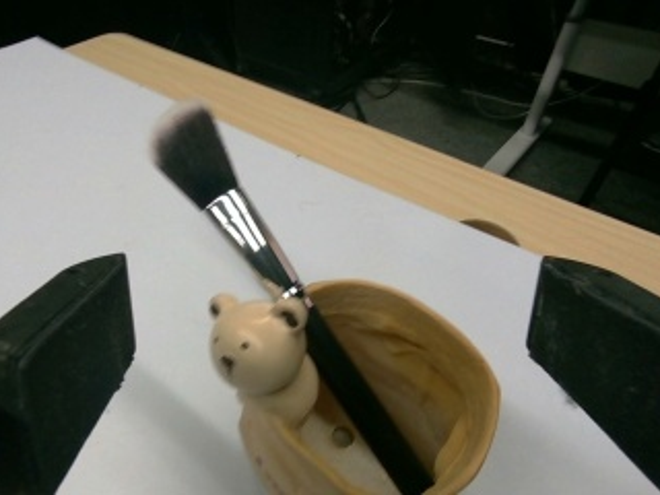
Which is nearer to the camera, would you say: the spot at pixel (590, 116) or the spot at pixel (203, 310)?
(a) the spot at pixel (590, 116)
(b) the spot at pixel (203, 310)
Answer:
(b) the spot at pixel (203, 310)
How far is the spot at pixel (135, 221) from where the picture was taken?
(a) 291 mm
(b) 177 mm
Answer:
(a) 291 mm
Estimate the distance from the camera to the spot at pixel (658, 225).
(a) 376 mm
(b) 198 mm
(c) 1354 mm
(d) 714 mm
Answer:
(c) 1354 mm
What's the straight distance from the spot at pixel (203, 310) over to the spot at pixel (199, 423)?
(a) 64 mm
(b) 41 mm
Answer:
(a) 64 mm
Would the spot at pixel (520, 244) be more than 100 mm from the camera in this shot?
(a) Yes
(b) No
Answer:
(a) Yes
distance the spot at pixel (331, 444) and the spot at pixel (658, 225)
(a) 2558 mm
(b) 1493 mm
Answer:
(b) 1493 mm
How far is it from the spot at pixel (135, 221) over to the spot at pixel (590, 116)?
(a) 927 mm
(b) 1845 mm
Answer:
(b) 1845 mm
